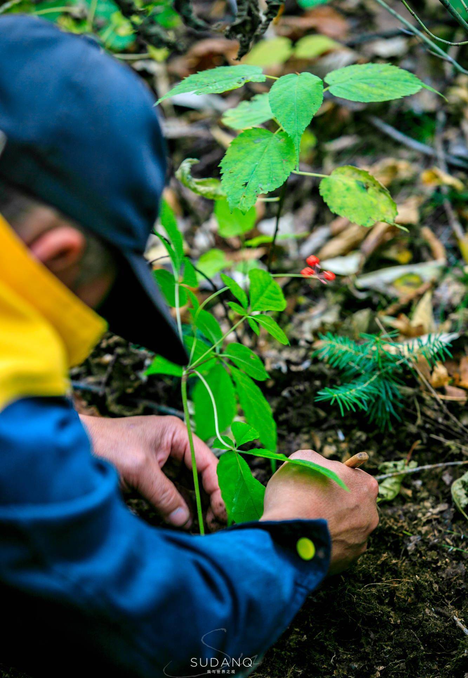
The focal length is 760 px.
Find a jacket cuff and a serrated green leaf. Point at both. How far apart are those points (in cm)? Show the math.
Jacket cuff: pixel (300, 547), depth: about 72.9 cm
Serrated green leaf: pixel (217, 80), depth: about 88.2 cm
Difference across the image: about 50.8 cm
Depth difference = 88.2 - 72.9 = 15.3 cm
Total distance = sqrt(difference across the image^2 + depth difference^2) = sqrt(50.8^2 + 15.3^2) = 53.1 cm
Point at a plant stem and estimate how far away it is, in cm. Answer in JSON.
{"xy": [191, 451], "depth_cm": 84.2}
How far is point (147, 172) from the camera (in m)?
0.673
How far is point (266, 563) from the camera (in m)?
0.700
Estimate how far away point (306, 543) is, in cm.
72.9
